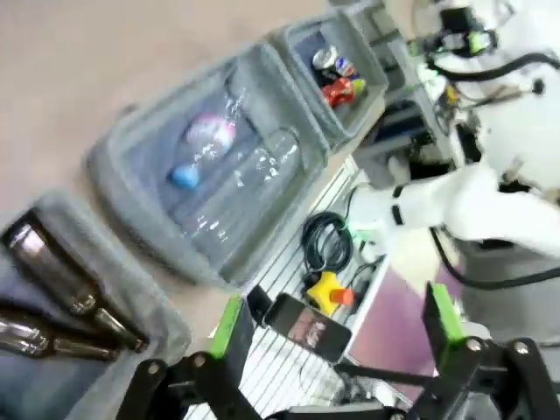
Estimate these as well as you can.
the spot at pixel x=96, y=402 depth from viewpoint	27.2 centimetres
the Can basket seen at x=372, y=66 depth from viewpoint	66.9 centimetres
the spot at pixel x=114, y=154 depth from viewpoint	24.8 centimetres
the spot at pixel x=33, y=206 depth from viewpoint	22.3 centimetres
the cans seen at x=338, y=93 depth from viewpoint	61.0 centimetres
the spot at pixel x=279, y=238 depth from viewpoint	40.7 centimetres
